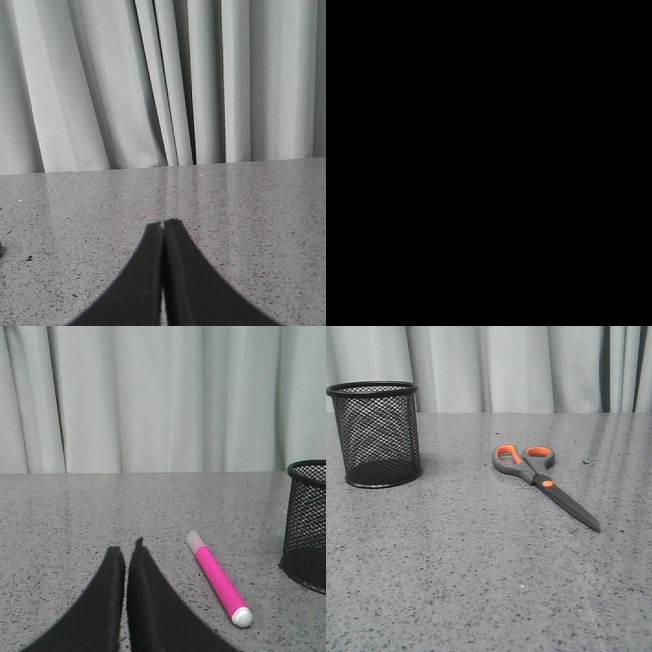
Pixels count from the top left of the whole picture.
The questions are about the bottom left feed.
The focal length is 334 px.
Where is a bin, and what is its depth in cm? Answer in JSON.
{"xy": [317, 524], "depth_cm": 28.0}
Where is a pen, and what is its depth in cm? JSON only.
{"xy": [218, 579], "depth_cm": 28.4}
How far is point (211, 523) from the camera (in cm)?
41.7
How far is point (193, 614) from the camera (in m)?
0.075
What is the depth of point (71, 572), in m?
0.321
